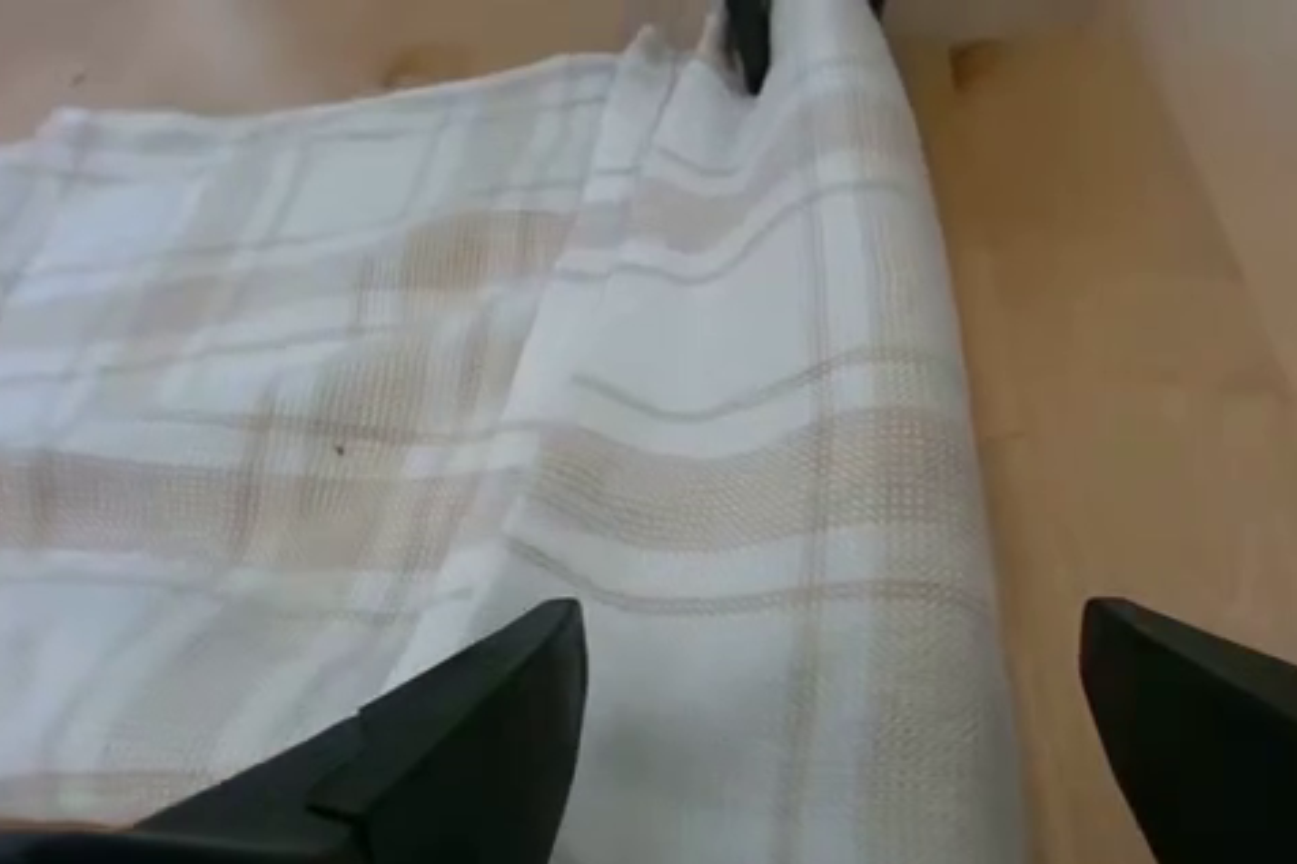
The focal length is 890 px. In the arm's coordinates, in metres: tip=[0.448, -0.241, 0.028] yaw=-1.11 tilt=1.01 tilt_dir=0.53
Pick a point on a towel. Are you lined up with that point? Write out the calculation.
Towel: pixel (371, 369)
Where the gripper would land, going straight down: (834, 675)
Gap right in the image ≈ -0.093 m
Gap up in the image ≈ 0.083 m
Image right, in the arm's axes = (cos(yaw), sin(yaw)) = (cos(-1.11), sin(-1.11)) = (0.445, -0.896)
Image up, in the arm's axes = (-sin(yaw), cos(yaw)) = (0.896, 0.445)
Move = gap right * image right + gap up * image up = -0.093 * (0.445, -0.896) + 0.083 * (0.896, 0.445) = (0.033, 0.120) m
Goal = tip + move = (0.448, -0.241) + (0.033, 0.120) = (0.481, -0.121) m
Distance to move = sqrt(0.033^2 + 0.120^2) = 0.124 m
Lined up (within 0.02 m)? 0.124 >= 0.02, so no
